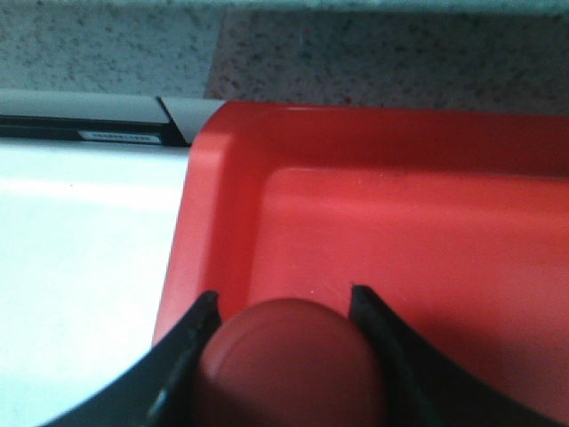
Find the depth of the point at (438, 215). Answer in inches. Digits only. 6.8
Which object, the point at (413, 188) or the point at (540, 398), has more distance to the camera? point at (413, 188)
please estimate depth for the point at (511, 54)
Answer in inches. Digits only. 4.2
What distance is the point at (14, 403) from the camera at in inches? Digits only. 6.5
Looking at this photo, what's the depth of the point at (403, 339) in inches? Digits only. 3.4
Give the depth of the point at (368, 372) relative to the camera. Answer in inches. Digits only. 3.2
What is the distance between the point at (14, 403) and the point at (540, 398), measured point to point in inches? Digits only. 7.4
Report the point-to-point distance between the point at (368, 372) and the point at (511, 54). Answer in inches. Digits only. 3.2
